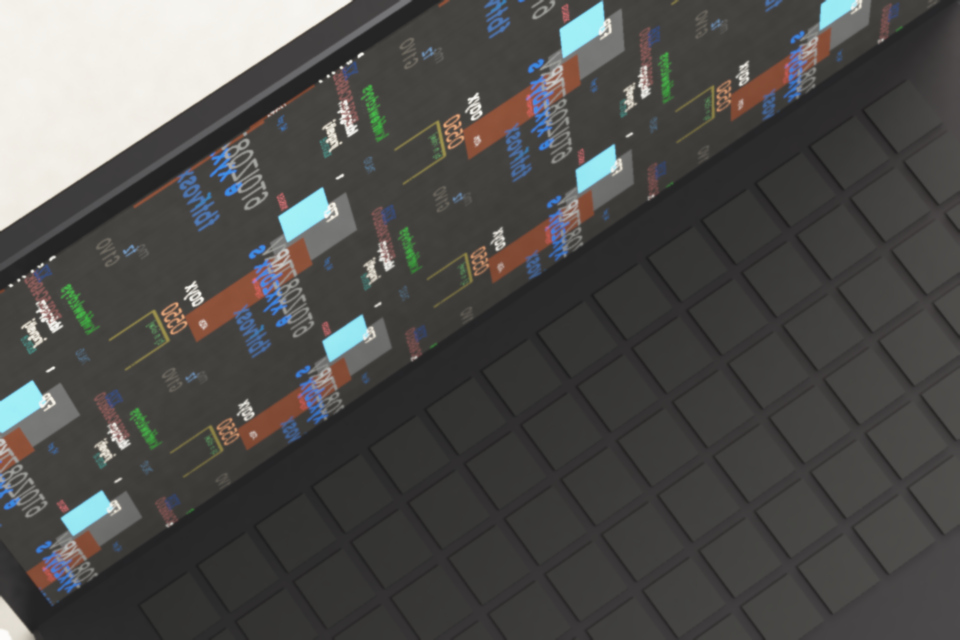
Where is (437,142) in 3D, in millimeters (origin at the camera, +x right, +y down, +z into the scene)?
(-10, -43, 703)

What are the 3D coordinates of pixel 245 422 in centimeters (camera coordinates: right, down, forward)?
(-6.2, 2.7, 76.9)

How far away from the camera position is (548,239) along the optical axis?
2.613ft

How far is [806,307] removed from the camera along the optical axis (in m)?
0.817

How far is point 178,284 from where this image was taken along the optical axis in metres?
0.678

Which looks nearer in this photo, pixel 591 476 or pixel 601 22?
pixel 601 22

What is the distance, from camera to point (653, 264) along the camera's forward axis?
821 millimetres

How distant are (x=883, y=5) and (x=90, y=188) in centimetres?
27.4

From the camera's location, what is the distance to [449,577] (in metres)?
0.797

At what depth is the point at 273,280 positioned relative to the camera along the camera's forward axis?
0.709 metres

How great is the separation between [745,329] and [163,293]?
20.2 cm

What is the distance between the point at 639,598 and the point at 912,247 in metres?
0.127

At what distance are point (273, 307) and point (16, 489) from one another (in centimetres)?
7.7

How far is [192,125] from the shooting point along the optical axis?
63.0cm

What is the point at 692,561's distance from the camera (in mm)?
796

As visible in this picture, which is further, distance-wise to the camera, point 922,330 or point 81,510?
point 922,330

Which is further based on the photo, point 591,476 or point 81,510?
point 591,476

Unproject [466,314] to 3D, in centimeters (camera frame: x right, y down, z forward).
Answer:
(-0.4, -0.2, 80.3)

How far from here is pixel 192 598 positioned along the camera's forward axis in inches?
31.33

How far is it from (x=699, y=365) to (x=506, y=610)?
0.087 metres

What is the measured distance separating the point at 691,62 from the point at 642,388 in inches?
3.96
